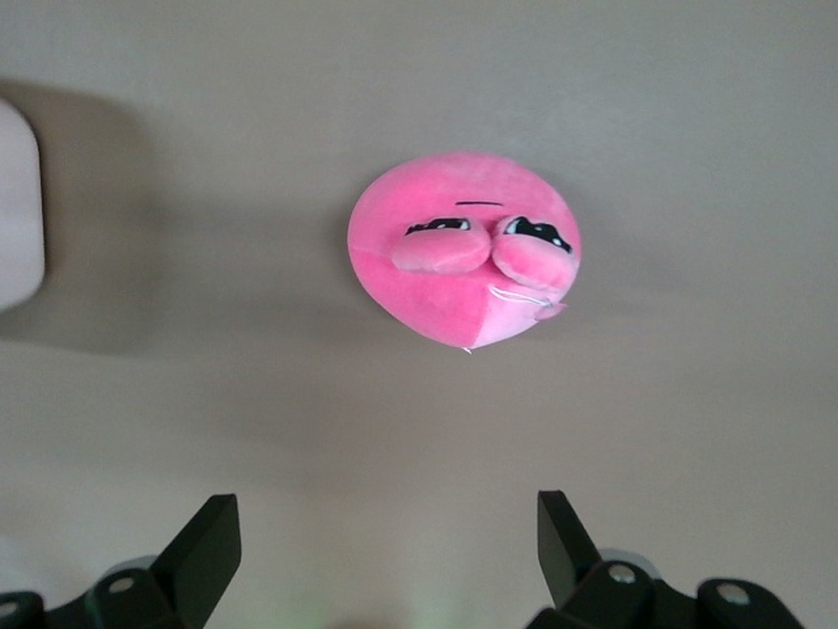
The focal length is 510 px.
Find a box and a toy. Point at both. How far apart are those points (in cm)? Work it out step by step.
Box: at (16, 202), depth ≈ 44.7 cm
Toy: at (461, 248), depth ≈ 29.8 cm
Offset across the image ≈ 38.9 cm
Depth offset = 44.7 − 29.8 = 14.9 cm
Distance = √(offset across the image² + depth offset²) = √(38.9² + 14.9²) = 41.7 cm
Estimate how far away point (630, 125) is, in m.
0.450
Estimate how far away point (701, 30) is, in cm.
42.7
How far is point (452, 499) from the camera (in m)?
0.560
